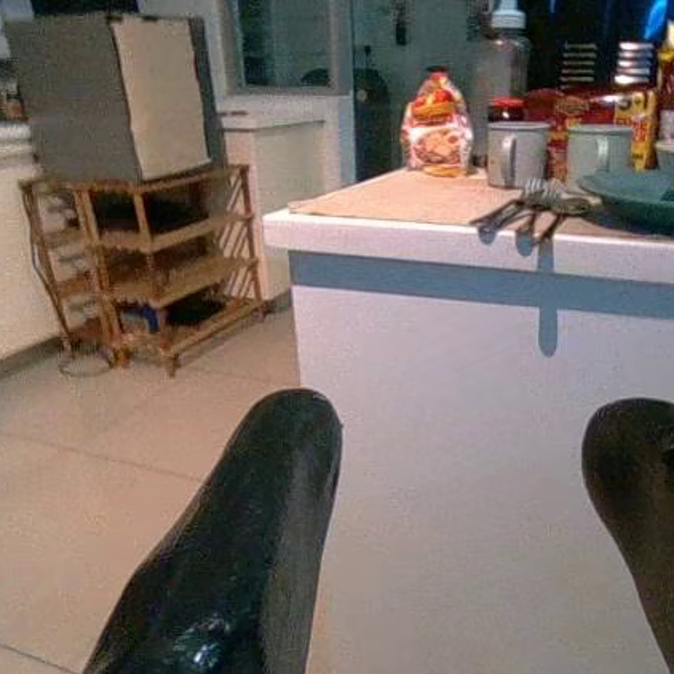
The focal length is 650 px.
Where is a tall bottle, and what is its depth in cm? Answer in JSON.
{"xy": [503, 56], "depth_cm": 96.4}
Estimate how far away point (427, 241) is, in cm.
61.9
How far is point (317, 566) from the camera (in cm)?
9.1
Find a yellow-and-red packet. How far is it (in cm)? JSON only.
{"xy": [438, 128], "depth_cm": 92.2}
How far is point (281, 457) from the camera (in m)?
0.078
